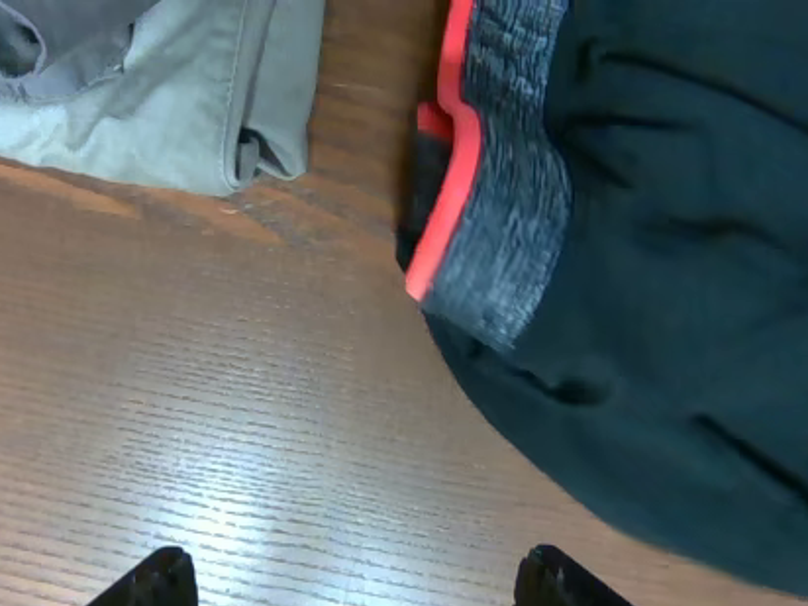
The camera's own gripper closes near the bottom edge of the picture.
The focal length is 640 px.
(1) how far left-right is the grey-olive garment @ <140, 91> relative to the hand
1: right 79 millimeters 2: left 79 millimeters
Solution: 2
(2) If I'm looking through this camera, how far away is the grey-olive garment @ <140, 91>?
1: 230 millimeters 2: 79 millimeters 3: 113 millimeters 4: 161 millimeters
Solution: 1
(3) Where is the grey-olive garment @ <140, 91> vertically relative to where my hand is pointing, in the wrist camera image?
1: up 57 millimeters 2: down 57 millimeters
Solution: 1
